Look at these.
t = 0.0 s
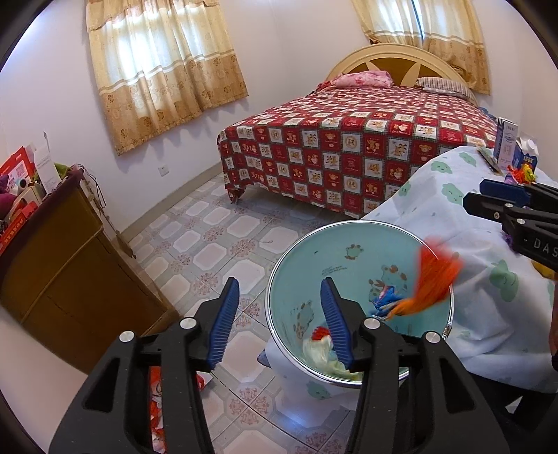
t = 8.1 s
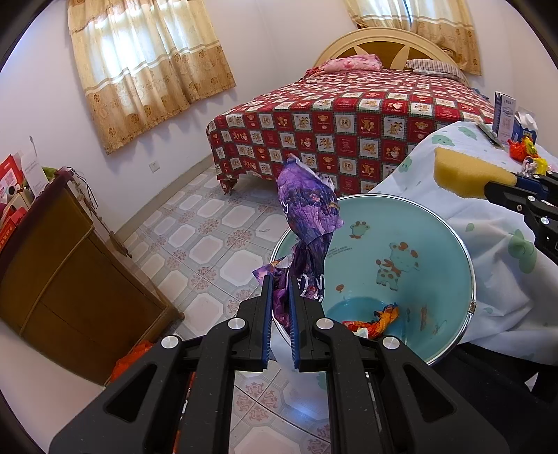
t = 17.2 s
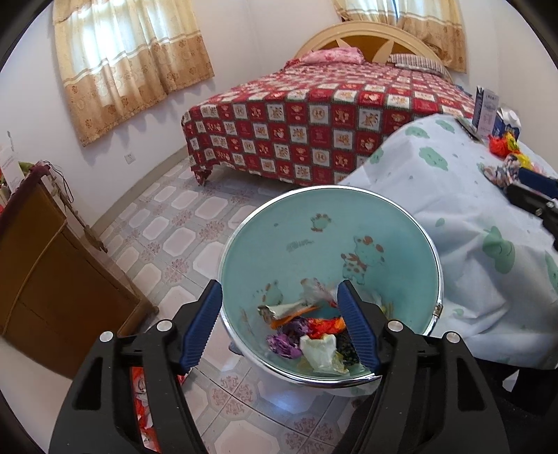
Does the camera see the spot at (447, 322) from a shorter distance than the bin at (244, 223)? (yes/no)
yes

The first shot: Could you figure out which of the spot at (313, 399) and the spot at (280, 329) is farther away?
the spot at (313, 399)

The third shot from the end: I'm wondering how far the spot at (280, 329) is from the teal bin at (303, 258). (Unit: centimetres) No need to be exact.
11 cm

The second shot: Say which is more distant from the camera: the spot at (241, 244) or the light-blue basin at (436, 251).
the spot at (241, 244)

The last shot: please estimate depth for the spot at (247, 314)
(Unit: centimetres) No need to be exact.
23 cm

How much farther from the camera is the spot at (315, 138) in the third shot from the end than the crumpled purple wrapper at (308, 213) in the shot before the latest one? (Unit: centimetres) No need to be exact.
71 cm

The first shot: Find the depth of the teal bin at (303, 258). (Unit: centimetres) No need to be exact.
30 cm

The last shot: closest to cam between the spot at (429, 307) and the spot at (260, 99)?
the spot at (429, 307)

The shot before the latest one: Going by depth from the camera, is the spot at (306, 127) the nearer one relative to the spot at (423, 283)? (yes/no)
no

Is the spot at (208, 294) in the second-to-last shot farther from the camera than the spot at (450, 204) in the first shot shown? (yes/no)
yes

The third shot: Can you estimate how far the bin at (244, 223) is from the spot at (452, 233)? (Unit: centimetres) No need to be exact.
23 cm

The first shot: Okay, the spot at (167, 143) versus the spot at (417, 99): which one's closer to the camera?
the spot at (417, 99)

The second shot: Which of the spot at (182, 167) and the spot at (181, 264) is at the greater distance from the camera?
the spot at (182, 167)

